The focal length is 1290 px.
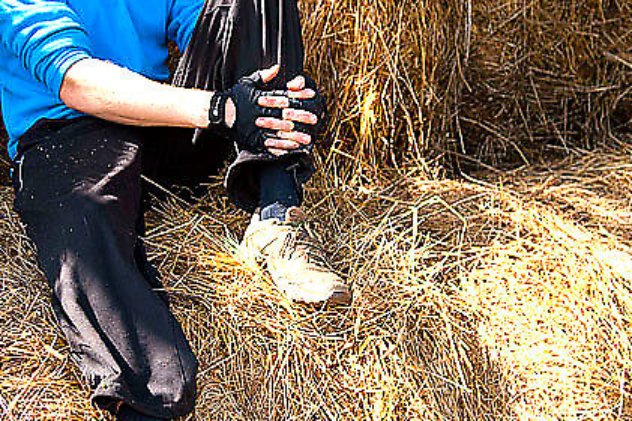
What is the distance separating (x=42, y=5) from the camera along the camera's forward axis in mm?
1847

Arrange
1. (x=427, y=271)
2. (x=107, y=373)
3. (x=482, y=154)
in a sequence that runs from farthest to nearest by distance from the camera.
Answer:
(x=482, y=154)
(x=427, y=271)
(x=107, y=373)

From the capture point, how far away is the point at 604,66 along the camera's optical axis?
2.42 metres

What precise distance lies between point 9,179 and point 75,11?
361 millimetres

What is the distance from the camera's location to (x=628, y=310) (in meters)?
1.96

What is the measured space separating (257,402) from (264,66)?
496mm

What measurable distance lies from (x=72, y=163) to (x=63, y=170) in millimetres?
17

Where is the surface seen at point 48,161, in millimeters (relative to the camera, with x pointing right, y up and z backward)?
(-388, 71, -1870)

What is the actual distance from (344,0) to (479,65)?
1.12ft

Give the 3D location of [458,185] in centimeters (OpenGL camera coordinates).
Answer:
(24, 4, -219)

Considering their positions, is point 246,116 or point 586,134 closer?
point 246,116

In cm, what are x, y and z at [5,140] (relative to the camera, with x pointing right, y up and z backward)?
(-51, 11, -212)

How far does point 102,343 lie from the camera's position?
1689 millimetres

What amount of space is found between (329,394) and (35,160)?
0.55 metres

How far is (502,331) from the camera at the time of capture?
192 centimetres

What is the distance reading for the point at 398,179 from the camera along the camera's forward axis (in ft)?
7.20

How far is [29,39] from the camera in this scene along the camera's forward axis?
1838 mm

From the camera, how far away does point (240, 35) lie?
1.92m

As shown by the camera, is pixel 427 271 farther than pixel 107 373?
Yes

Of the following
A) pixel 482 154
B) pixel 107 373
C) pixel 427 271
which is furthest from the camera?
pixel 482 154

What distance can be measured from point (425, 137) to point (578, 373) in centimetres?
53

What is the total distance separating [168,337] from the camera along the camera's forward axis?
5.61ft

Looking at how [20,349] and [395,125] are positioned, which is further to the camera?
[395,125]
